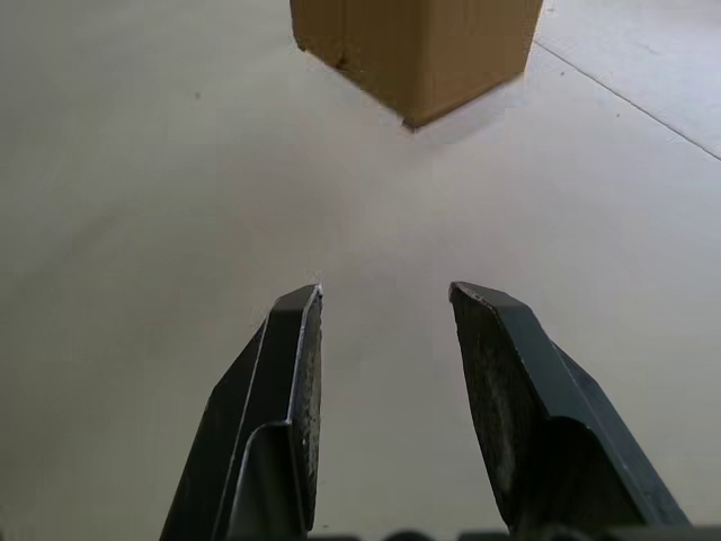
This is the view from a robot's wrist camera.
So how far away from us is point (x=527, y=317) in this picture?
A) 5.1 cm B) 7.3 cm
B) 7.3 cm
If I'm looking through this camera, how far away is point (x=507, y=386)?
A) 3.5 cm B) 6.9 cm
B) 6.9 cm
how far away is point (x=302, y=337) from the camera in this shot
A) 14.5 cm B) 7.2 cm
B) 7.2 cm
Quick one: depth of point (x=650, y=25)?
A) 17.6 cm B) 29.1 cm
B) 29.1 cm
what is distance of point (x=410, y=178) to the camera
A) 15.4 cm B) 23.4 cm
B) 23.4 cm
Point (x=399, y=200) or point (x=516, y=388): which one is farther away from the camera?
A) point (x=516, y=388) B) point (x=399, y=200)
B) point (x=399, y=200)
What's the 3D distance point (x=399, y=200) to point (x=527, y=317)?
A) 8.0 cm B) 16.0 cm
B) 16.0 cm
